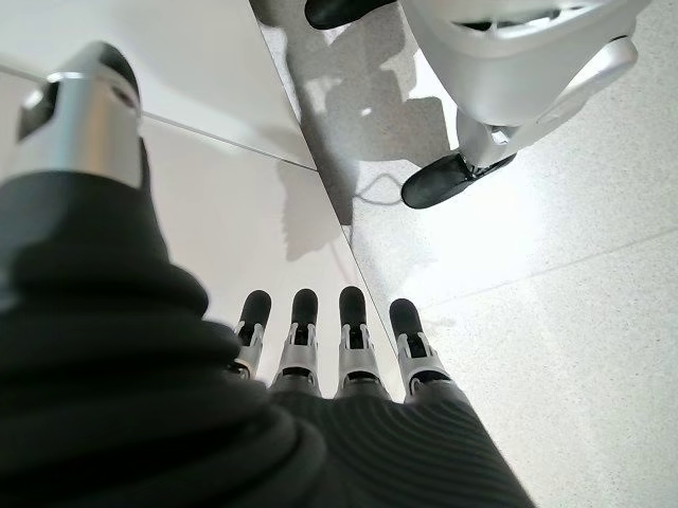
**Work out how far the point at (498, 399) is from the camera's viewpoint.**
58 centimetres

**Need the closer of the point at (507, 439) and the point at (167, 219) to the camera.**
the point at (167, 219)

**How far off is the point at (167, 219) from the point at (498, 399)?**
63 centimetres

**depth of the point at (164, 189)**
19 centimetres

**Please report the distance between the lens and the point at (481, 344).**
58 centimetres

**Is the point at (546, 288) more in the foreground than the point at (259, 123)? Return a boolean.**
false

